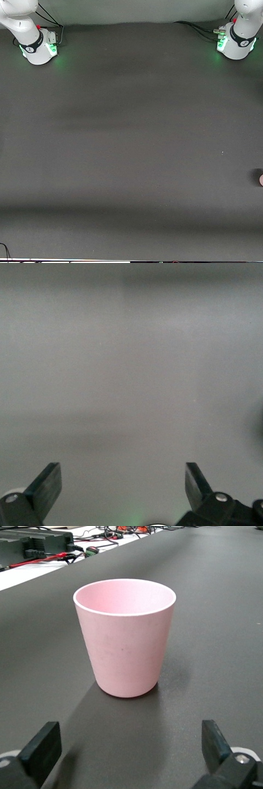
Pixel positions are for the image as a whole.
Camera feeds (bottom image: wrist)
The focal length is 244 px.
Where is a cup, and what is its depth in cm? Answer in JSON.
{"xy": [124, 638], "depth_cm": 16.3}
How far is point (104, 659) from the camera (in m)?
0.179
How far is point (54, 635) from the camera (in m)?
0.292
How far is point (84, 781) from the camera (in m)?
0.143
